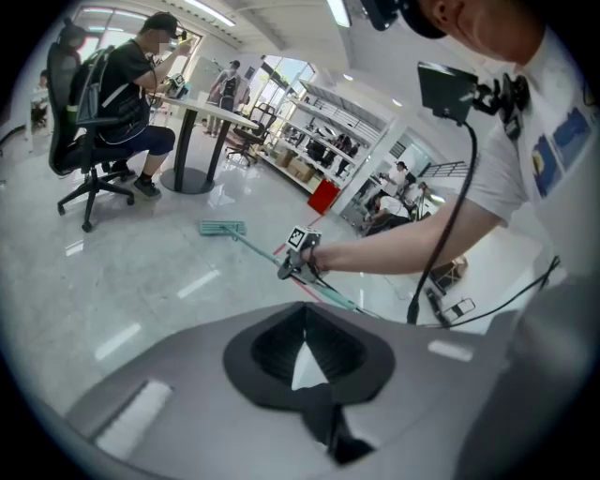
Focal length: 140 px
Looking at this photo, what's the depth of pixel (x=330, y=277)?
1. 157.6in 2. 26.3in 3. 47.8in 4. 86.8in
3
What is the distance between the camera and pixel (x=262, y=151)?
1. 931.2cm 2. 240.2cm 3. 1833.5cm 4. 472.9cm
2
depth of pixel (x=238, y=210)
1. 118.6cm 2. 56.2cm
1
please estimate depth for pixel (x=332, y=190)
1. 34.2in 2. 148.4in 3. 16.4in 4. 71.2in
4
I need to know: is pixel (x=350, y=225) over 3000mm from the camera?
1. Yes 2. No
2
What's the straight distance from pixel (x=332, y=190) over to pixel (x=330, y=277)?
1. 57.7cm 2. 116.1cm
2
